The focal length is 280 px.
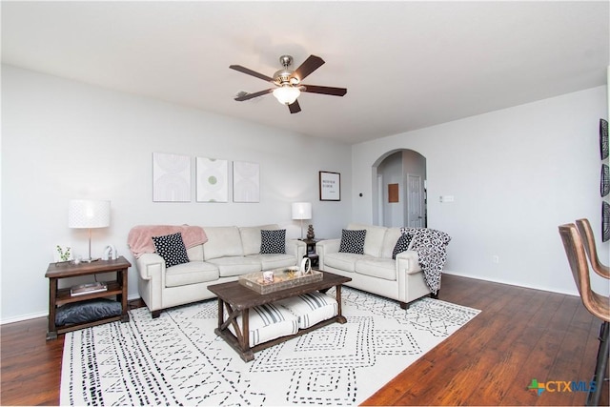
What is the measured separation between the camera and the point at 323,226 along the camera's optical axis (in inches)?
239

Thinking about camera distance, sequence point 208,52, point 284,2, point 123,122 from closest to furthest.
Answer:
point 284,2 → point 208,52 → point 123,122

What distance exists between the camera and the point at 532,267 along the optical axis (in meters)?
4.04

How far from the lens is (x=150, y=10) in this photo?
211cm

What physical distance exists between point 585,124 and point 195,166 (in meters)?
5.31

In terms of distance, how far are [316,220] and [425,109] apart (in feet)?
9.50

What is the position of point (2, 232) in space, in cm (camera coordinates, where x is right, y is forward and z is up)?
(-313, 293, -30)

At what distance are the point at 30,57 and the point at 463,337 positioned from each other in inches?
193

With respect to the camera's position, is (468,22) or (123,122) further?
(123,122)

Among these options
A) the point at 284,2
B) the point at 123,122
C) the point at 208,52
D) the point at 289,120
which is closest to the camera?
the point at 284,2

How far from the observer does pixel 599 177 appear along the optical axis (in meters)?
3.55

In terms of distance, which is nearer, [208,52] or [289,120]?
[208,52]

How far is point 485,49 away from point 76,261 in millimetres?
4624

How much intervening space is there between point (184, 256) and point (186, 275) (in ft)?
1.27

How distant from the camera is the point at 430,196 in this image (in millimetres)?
5270

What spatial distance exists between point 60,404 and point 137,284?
2.12 meters

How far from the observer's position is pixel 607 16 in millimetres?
2199

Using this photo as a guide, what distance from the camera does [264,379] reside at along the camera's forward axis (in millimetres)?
1936

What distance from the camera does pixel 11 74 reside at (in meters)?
2.98

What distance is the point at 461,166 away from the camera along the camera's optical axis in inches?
189

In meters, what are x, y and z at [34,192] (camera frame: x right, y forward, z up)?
(-2.95, 3.09, 0.12)

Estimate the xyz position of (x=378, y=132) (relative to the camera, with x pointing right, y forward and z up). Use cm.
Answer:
(147, 562, 140)

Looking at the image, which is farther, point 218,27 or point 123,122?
point 123,122
